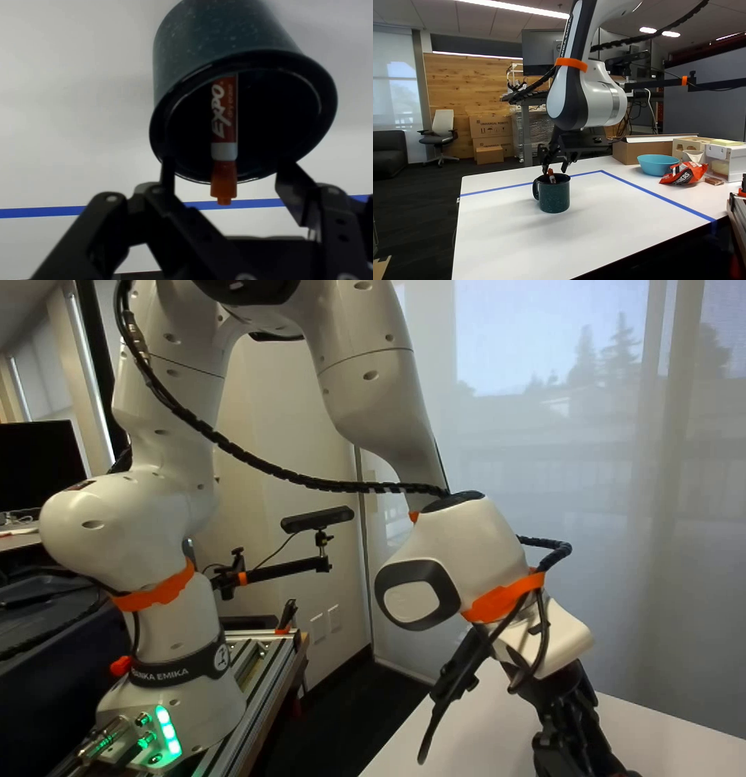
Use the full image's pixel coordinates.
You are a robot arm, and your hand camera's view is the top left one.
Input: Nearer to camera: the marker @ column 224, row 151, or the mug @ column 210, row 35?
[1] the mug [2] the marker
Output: [1]
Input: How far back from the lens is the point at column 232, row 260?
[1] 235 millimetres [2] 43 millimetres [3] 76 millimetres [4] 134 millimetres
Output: [3]
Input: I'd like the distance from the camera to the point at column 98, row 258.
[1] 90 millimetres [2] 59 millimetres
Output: [1]
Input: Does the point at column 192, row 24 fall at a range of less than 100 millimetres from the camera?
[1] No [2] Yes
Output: [1]
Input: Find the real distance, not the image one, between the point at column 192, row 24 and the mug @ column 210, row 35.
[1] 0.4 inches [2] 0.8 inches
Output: [2]
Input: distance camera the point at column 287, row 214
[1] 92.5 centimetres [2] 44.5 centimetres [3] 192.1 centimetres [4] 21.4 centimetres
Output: [2]
